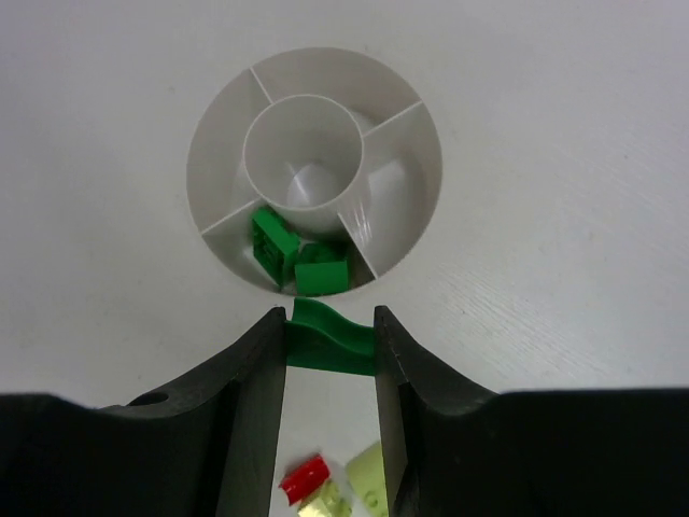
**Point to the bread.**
not in the image

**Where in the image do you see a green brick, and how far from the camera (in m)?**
column 328, row 343, 0.14 m

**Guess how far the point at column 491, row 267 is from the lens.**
approx. 0.32 m

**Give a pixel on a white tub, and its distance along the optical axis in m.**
column 426, row 151, 0.25 m

